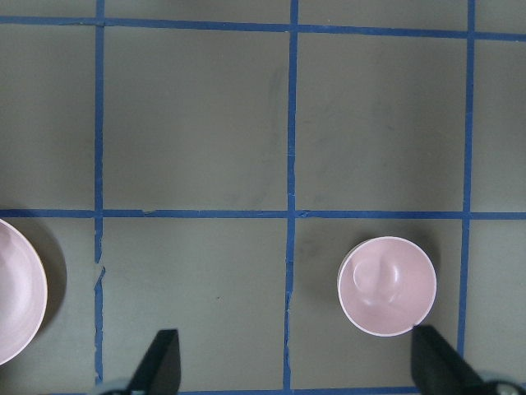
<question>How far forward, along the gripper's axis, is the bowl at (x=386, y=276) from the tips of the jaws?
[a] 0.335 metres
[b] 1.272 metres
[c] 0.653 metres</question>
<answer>[a] 0.335 metres</answer>
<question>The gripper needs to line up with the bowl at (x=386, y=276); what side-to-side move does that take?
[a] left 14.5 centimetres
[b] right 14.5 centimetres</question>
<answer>[b] right 14.5 centimetres</answer>
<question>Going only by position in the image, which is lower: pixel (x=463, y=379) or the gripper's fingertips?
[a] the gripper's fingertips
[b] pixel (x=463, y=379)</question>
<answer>[b] pixel (x=463, y=379)</answer>
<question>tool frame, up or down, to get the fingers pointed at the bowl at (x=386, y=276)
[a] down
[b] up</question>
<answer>[a] down</answer>
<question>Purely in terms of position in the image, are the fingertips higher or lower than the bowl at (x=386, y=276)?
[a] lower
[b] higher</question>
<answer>[a] lower</answer>
